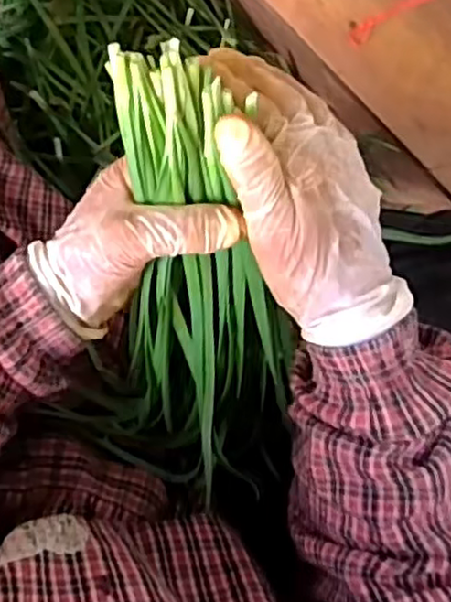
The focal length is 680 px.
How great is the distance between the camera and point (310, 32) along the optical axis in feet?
1.980

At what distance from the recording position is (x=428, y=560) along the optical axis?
386 mm

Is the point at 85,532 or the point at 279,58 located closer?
the point at 85,532

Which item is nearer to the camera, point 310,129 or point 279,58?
point 310,129

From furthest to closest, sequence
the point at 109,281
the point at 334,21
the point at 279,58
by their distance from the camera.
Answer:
the point at 279,58
the point at 334,21
the point at 109,281

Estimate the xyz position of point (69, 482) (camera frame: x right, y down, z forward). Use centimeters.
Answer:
(-9.8, 11.2, 43.5)

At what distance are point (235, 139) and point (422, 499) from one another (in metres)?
0.212

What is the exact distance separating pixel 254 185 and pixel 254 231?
0.078ft

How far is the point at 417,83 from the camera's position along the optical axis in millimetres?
634

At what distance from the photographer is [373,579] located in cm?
39.2

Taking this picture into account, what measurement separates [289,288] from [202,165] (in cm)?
7.7

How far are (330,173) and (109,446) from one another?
234mm

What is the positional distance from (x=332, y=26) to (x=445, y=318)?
0.289m

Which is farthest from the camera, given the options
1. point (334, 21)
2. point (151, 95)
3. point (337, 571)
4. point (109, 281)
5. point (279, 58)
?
point (279, 58)

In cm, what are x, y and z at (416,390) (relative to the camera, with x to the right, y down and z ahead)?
(9.9, 4.5, 36.6)

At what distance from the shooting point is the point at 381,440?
365 millimetres

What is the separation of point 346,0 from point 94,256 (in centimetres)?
40.1

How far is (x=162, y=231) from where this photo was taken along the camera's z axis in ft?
1.124

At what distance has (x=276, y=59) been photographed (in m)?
0.698

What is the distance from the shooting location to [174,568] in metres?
0.405

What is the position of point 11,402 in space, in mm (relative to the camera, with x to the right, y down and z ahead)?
(-118, 55, 379)

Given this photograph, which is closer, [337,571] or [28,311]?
[28,311]

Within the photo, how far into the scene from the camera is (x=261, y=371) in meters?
0.457
